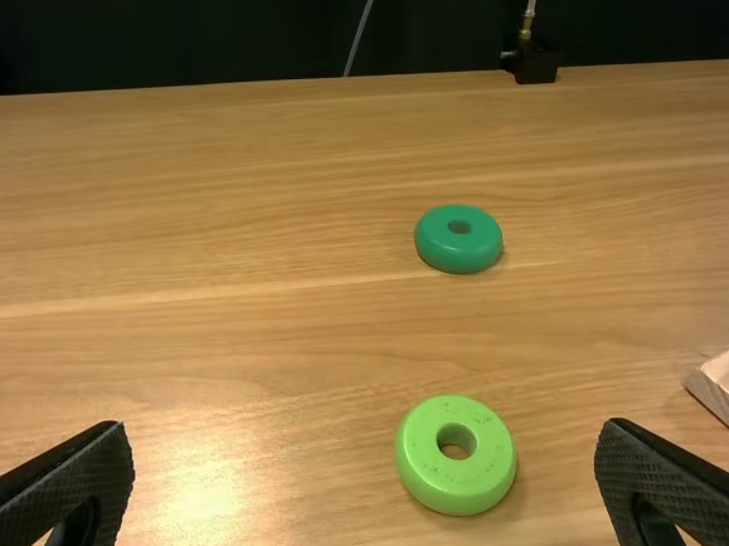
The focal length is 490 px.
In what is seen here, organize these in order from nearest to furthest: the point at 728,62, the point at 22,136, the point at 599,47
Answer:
the point at 22,136, the point at 728,62, the point at 599,47

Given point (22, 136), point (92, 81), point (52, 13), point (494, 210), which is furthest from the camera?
point (92, 81)

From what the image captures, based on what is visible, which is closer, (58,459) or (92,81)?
(58,459)

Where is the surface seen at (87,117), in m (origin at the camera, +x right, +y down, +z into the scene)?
(-0.282, -0.159, 0.496)

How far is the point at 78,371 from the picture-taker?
0.850 feet

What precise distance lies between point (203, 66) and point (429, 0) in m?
0.269

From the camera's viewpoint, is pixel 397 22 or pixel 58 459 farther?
pixel 397 22

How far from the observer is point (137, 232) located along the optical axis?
352 mm

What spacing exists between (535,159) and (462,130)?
79mm

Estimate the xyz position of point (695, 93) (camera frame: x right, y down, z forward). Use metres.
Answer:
(0.367, -0.199, 0.547)

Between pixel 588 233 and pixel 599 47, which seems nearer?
pixel 588 233

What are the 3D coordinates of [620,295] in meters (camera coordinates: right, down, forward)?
(0.159, 0.014, 0.306)

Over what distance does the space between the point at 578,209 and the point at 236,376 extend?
10.98 inches

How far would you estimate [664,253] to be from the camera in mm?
337

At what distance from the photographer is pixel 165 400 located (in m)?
0.247

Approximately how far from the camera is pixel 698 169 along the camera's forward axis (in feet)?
1.387

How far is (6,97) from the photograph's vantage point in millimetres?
534

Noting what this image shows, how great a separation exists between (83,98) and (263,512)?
512mm

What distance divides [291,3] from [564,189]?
0.358 meters

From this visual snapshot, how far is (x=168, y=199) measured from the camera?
0.383 meters

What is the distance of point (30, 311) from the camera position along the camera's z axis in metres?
0.293

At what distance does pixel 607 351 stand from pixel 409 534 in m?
0.151

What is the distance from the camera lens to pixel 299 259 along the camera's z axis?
0.330m
